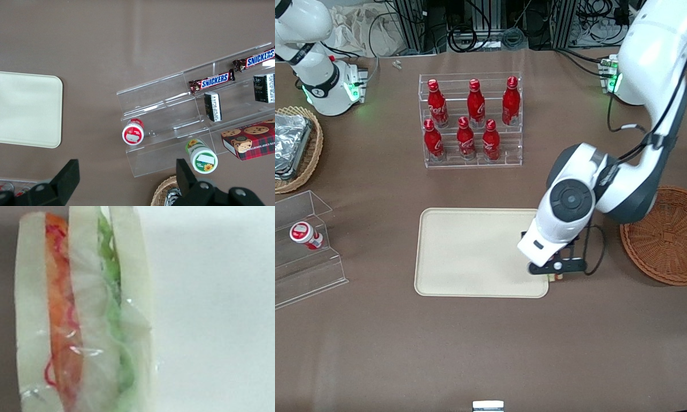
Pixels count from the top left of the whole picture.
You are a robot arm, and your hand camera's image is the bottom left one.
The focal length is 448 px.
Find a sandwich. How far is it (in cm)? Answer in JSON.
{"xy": [85, 403], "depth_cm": 14.2}
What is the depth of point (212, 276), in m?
0.29
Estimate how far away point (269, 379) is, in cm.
30.5
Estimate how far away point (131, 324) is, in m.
0.16
